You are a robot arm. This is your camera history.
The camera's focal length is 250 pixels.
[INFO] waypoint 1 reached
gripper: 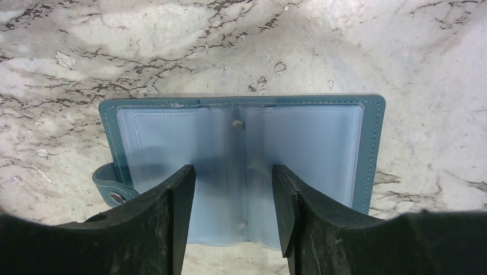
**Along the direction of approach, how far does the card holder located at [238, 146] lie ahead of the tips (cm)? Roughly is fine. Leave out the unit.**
1

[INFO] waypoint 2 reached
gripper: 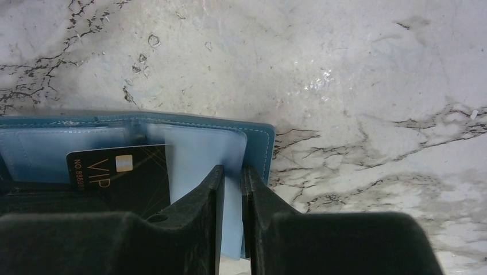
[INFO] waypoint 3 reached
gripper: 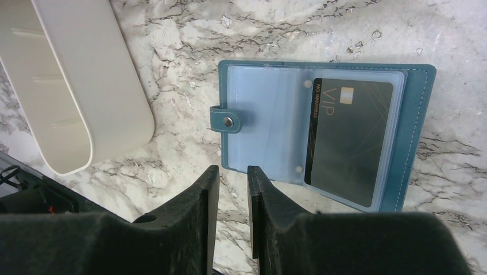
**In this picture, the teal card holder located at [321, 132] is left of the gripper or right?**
right

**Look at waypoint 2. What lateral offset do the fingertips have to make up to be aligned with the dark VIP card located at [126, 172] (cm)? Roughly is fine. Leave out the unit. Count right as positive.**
-6

